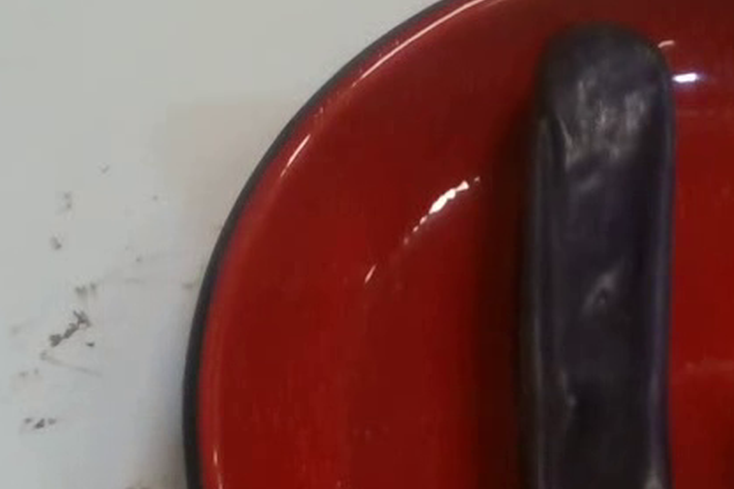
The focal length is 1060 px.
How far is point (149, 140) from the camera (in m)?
0.298
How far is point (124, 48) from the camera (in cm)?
31.4
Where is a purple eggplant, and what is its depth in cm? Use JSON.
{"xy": [604, 406], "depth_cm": 22.3}
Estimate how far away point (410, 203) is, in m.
0.272
